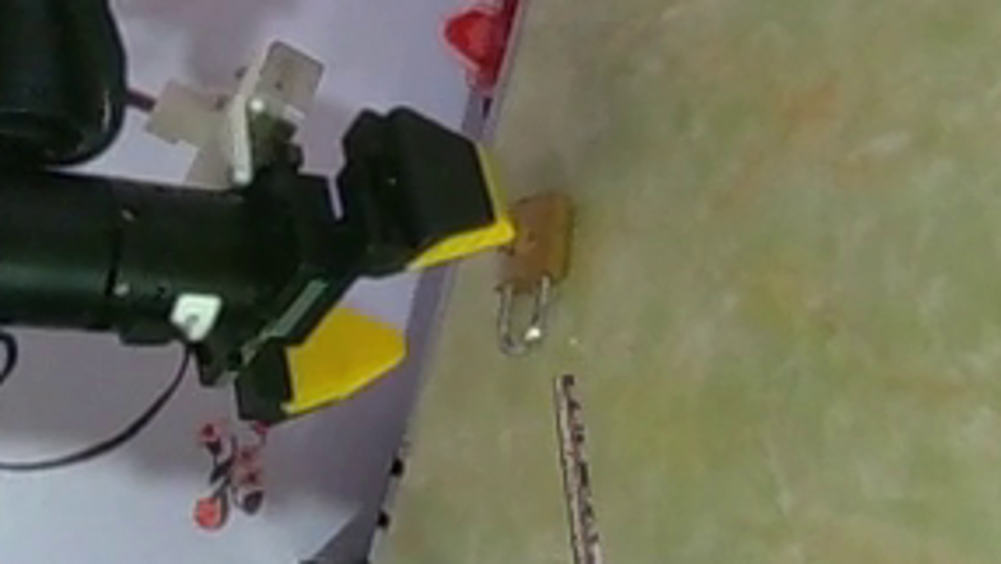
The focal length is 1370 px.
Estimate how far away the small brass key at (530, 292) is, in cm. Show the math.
Physical size ≈ 7.4 cm
Endpoints: (521, 354), (547, 195)
Apparent size = √((547 - 521)² + (354 - 195)²) = 161 px
Depth = focal length × physical size / apparent size = 1370 × 7.4 / 161 = 63.0 cm
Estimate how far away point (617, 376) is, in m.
0.554
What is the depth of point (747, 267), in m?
0.501
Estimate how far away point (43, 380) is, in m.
0.712
